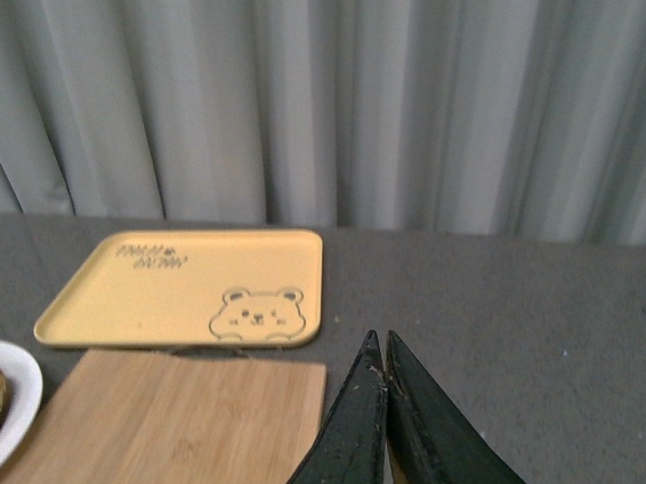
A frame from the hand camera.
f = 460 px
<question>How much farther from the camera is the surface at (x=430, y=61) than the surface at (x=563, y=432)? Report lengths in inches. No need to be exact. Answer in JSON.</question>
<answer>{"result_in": 8}</answer>
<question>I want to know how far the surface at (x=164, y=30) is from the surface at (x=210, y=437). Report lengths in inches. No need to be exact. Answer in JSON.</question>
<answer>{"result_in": 19}</answer>
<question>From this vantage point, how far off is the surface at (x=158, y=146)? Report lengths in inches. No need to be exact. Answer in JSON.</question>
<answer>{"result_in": 27}</answer>
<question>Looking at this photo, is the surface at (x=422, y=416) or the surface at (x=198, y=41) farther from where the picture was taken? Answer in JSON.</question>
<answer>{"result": "surface at (x=198, y=41)"}</answer>
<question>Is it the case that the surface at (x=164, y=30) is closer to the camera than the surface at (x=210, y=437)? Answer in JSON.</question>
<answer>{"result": false}</answer>
